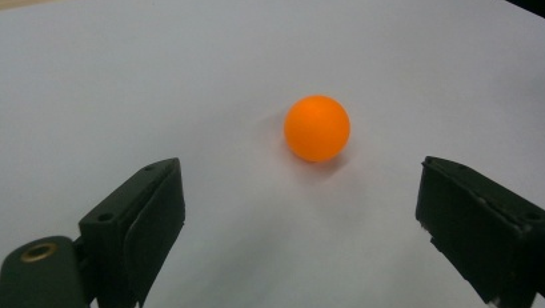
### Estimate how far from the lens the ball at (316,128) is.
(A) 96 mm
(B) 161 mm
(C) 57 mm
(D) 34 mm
B

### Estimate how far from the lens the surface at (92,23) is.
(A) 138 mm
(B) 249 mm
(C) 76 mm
B

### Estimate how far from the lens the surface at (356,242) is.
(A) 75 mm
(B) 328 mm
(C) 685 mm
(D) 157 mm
D

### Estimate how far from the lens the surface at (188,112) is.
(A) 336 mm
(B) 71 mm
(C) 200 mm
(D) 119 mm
C

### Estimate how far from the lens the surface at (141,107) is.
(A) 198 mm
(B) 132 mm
A

